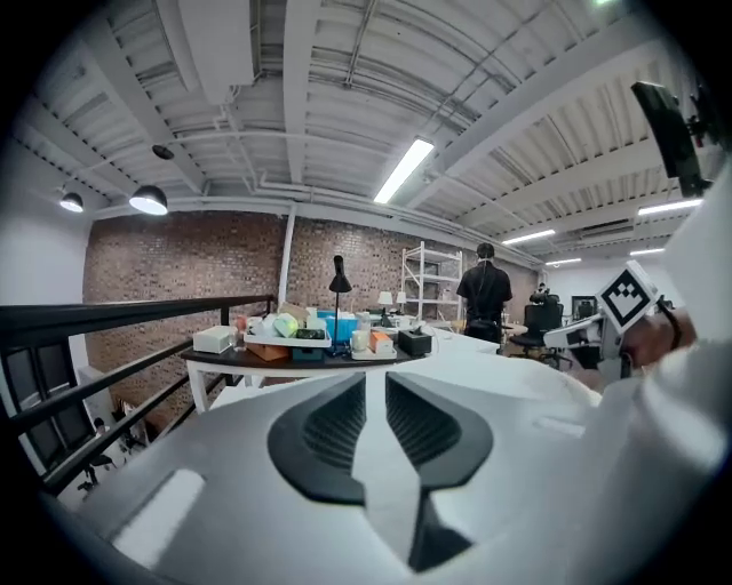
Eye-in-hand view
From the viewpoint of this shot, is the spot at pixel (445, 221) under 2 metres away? no
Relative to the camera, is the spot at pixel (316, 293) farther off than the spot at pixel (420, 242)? no
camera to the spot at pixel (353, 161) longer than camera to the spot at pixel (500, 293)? yes
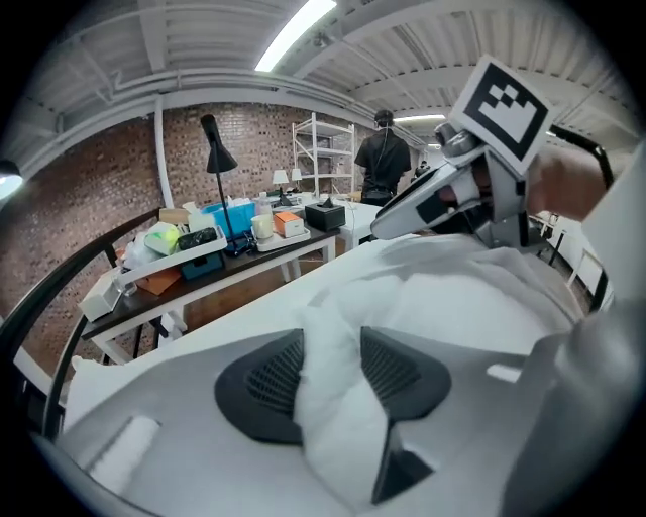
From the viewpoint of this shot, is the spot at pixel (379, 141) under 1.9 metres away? yes
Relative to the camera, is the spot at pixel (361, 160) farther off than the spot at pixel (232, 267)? yes
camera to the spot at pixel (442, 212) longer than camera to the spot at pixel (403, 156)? no
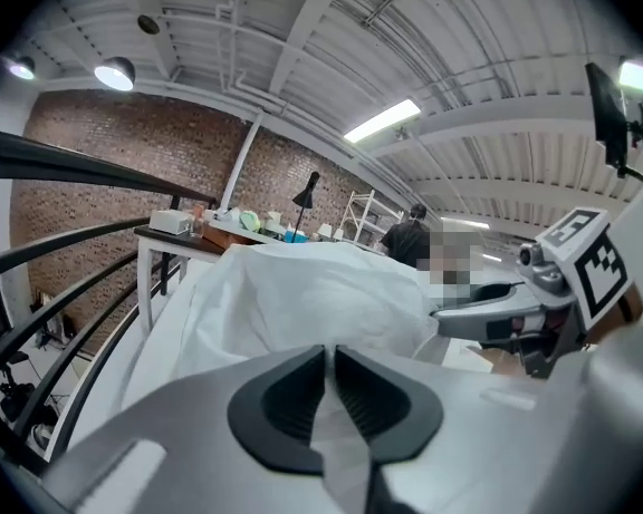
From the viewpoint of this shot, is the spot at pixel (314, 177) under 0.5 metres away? no
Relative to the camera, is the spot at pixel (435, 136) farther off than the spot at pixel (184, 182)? no
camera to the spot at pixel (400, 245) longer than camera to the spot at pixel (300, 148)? no
